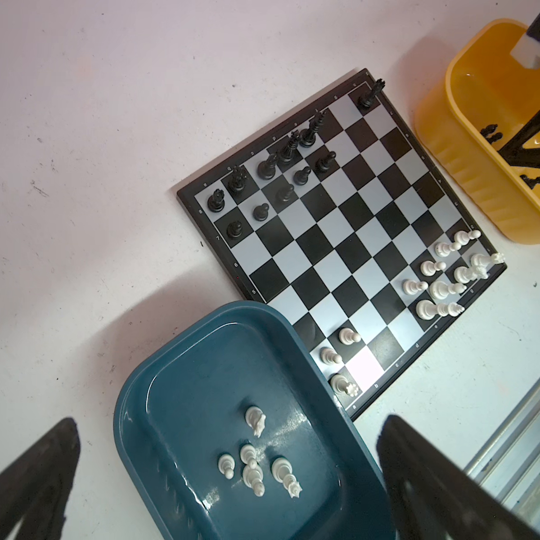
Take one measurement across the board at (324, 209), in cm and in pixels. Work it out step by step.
Physical span ≈ 28.4 cm
Edges: (268, 130), (424, 349)
Span in the image = √((424 − 268)² + (349 − 130)²) = 269 px
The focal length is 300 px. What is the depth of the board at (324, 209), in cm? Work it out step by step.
Distance = focal length × physical span / span in the image = 300 × 28.4 / 269 = 31.7 cm
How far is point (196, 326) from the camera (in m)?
0.25
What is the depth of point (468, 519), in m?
0.06
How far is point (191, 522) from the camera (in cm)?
27.2
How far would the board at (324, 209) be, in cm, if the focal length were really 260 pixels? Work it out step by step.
Distance = focal length × physical span / span in the image = 260 × 28.4 / 269 = 27.4 cm
